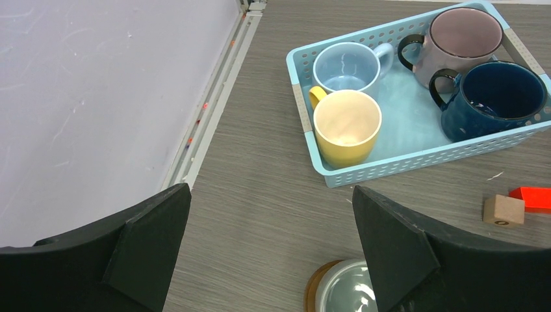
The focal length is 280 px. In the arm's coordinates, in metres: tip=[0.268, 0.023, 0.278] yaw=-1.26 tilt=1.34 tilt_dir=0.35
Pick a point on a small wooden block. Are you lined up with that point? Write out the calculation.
Small wooden block: pixel (503, 210)
Where the gripper would land, going straight down: (305, 255)
Gap right in the picture ≈ 0.243 m
Gap up in the picture ≈ 0.040 m
Picture right, in the arm's axes = (cos(yaw), sin(yaw)) = (cos(-1.26), sin(-1.26)) = (0.306, -0.952)
Picture up, in the arm's axes = (-sin(yaw), cos(yaw)) = (0.952, 0.306)
Move = gap right * picture right + gap up * picture up = 0.243 * (0.306, -0.952) + 0.040 * (0.952, 0.306) = (0.112, -0.219) m
Target = tip + move = (0.268, 0.023) + (0.112, -0.219) = (0.380, -0.196) m
Length of the move = sqrt(0.112^2 + (-0.219)^2) = 0.246 m
Lined up (within 0.02 m)? 0.246 >= 0.02, so no
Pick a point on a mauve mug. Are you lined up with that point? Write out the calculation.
Mauve mug: pixel (458, 39)
Where the gripper would land, going straight down: (305, 255)
Gap right in the picture ≈ 0.228 m
Gap up in the picture ≈ 0.259 m
Picture right, in the arm's axes = (cos(yaw), sin(yaw)) = (cos(-1.26), sin(-1.26)) = (0.306, -0.952)
Picture up, in the arm's axes = (-sin(yaw), cos(yaw)) = (0.952, 0.306)
Move = gap right * picture right + gap up * picture up = 0.228 * (0.306, -0.952) + 0.259 * (0.952, 0.306) = (0.316, -0.138) m
Target = tip + move = (0.268, 0.023) + (0.316, -0.138) = (0.584, -0.115) m
Length of the move = sqrt(0.316^2 + (-0.138)^2) = 0.345 m
Lined up (within 0.02 m)? 0.345 >= 0.02, so no
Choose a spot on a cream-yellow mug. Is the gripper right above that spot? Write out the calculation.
Cream-yellow mug: pixel (346, 127)
Where the gripper would land, going straight down: (305, 255)
Gap right in the picture ≈ 0.066 m
Gap up in the picture ≈ 0.139 m
Picture right, in the arm's axes = (cos(yaw), sin(yaw)) = (cos(-1.26), sin(-1.26)) = (0.306, -0.952)
Picture up, in the arm's axes = (-sin(yaw), cos(yaw)) = (0.952, 0.306)
Move = gap right * picture right + gap up * picture up = 0.066 * (0.306, -0.952) + 0.139 * (0.952, 0.306) = (0.153, -0.020) m
Target = tip + move = (0.268, 0.023) + (0.153, -0.020) = (0.421, 0.003) m
Length of the move = sqrt(0.153^2 + (-0.020)^2) = 0.154 m
Lined up (within 0.02 m)? 0.154 >= 0.02, so no
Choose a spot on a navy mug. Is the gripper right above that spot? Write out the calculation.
Navy mug: pixel (496, 97)
Where the gripper would land, going straight down: (305, 255)
Gap right in the picture ≈ 0.275 m
Gap up in the picture ≈ 0.189 m
Picture right, in the arm's axes = (cos(yaw), sin(yaw)) = (cos(-1.26), sin(-1.26)) = (0.306, -0.952)
Picture up, in the arm's axes = (-sin(yaw), cos(yaw)) = (0.952, 0.306)
Move = gap right * picture right + gap up * picture up = 0.275 * (0.306, -0.952) + 0.189 * (0.952, 0.306) = (0.264, -0.204) m
Target = tip + move = (0.268, 0.023) + (0.264, -0.204) = (0.532, -0.181) m
Length of the move = sqrt(0.264^2 + (-0.204)^2) = 0.334 m
Lined up (within 0.02 m)? 0.334 >= 0.02, so no
